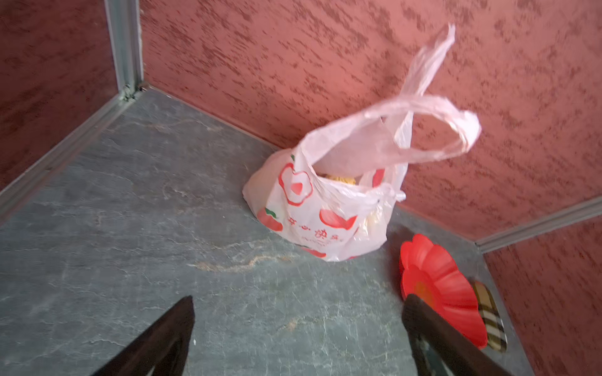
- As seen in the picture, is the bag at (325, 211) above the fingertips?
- Yes
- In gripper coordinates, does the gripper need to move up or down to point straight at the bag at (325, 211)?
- Down
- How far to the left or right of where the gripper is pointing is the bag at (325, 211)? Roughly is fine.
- Right by 36 millimeters
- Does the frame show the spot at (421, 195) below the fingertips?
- No
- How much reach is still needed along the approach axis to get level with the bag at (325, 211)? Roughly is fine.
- 174 millimeters
